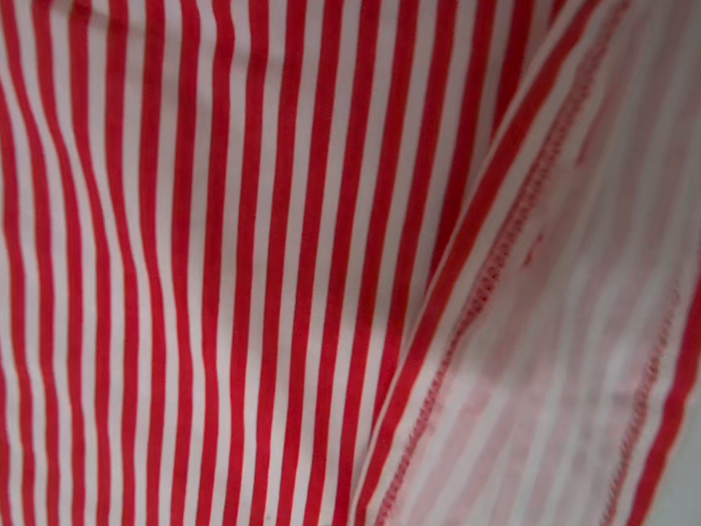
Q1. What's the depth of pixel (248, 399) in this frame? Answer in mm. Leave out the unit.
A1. 141

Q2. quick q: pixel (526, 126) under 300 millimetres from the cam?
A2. Yes

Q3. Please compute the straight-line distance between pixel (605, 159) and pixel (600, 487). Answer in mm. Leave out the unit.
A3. 98

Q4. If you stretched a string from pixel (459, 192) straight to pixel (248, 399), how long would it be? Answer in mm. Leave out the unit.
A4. 87

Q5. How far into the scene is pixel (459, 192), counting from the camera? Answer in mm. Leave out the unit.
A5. 140

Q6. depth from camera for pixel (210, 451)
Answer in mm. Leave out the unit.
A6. 143

